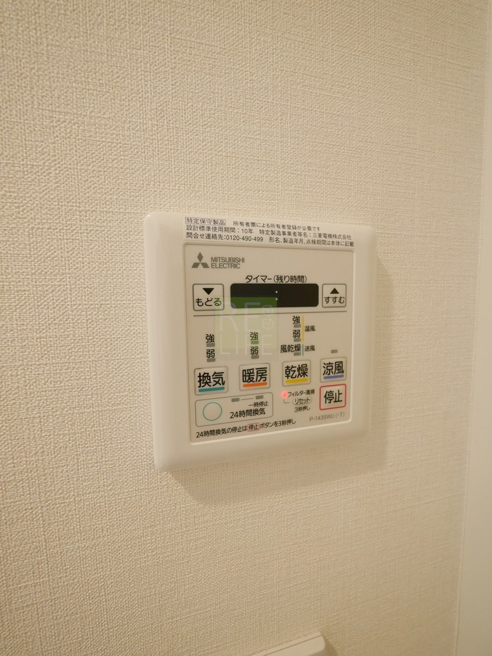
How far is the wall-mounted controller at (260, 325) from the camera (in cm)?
13.5
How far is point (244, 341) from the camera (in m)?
0.128
